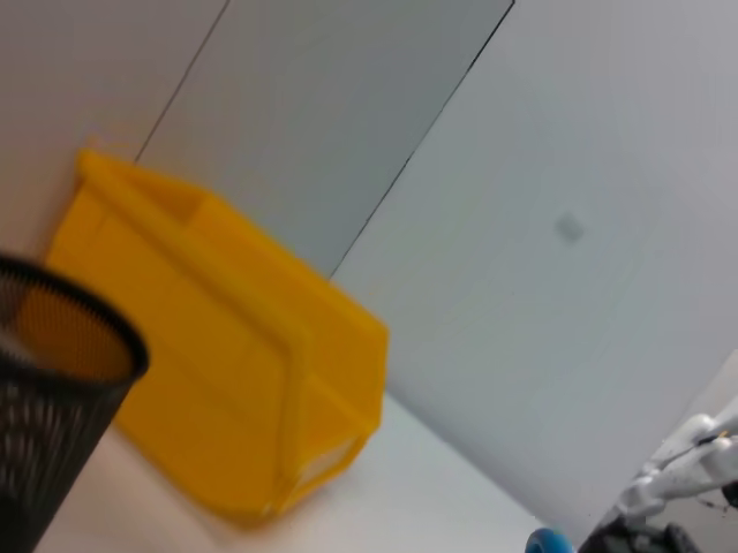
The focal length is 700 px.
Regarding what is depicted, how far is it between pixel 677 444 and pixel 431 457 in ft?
4.835

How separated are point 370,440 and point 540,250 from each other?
291 millimetres

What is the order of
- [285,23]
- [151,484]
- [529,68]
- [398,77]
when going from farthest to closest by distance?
[529,68] > [398,77] > [285,23] > [151,484]

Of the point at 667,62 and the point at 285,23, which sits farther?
the point at 667,62

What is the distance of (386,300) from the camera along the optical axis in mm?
831

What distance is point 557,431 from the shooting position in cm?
76.3

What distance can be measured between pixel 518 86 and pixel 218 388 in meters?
0.546

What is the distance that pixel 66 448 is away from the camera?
24.8cm

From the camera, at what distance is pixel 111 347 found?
29.1 cm

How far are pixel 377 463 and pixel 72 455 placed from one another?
38.2 cm

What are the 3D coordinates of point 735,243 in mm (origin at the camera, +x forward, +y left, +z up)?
(710, -374, 36)

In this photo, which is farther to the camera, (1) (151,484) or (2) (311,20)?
(2) (311,20)

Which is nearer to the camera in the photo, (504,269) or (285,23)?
(285,23)

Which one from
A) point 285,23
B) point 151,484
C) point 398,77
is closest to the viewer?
point 151,484

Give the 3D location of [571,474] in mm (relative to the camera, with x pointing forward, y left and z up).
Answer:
(757, -225, -208)

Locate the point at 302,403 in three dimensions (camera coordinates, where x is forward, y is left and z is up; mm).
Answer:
(365, 30, -65)

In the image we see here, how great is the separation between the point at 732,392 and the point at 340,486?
2.121 meters

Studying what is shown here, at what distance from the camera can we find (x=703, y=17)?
2.373 feet

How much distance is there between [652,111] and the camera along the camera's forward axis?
2.424ft

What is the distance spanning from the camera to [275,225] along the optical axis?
672 millimetres

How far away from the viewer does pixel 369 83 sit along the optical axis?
2.134ft

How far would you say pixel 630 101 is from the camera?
2.447 feet

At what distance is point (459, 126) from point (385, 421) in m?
0.345
